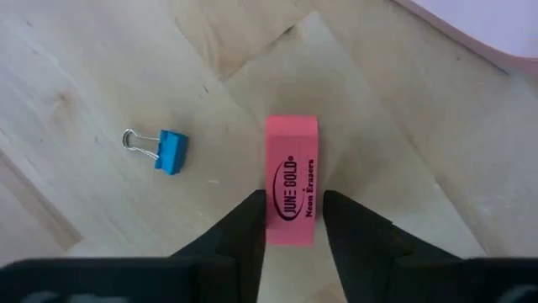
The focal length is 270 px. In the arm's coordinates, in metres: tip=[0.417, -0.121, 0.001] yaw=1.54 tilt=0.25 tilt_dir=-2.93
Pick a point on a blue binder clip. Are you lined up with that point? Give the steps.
Blue binder clip: at (160, 151)
Going straight down, the gripper lands at: (296, 201)
Offset right in the picture: about -0.054 m
Offset up in the picture: about 0.020 m
Picture right, in the arm's axes = (cos(yaw), sin(yaw)) = (cos(1.54), sin(1.54)) = (0.031, 1.000)
Picture up, in the arm's axes = (-sin(yaw), cos(yaw)) = (-1.000, 0.031)
Move = offset right * picture right + offset up * picture up = -0.054 * (0.031, 1.000) + 0.020 * (-1.000, 0.031) = (-0.022, -0.053) m
New position = tip + move = (0.417, -0.121) + (-0.022, -0.053) = (0.395, -0.174) m
Length of the move = sqrt((-0.022)^2 + (-0.053)^2) = 0.057 m
Lined up (within 0.02 m)? 0.057 >= 0.02, so no
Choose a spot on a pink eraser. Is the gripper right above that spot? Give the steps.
Pink eraser: at (292, 172)
Going straight down, the gripper lands at: (296, 201)
Offset right in the picture: about -0.001 m
Offset up in the picture: about 0.013 m
Picture right, in the arm's axes = (cos(yaw), sin(yaw)) = (cos(1.54), sin(1.54)) = (0.031, 1.000)
Picture up, in the arm's axes = (-sin(yaw), cos(yaw)) = (-1.000, 0.031)
Move = offset right * picture right + offset up * picture up = -0.001 * (0.031, 1.000) + 0.013 * (-1.000, 0.031) = (-0.013, -0.001) m
New position = tip + move = (0.417, -0.121) + (-0.013, -0.001) = (0.404, -0.122) m
Length of the move = sqrt((-0.013)^2 + (-0.001)^2) = 0.013 m
Lined up (within 0.02 m)? 0.013 < 0.02, so yes
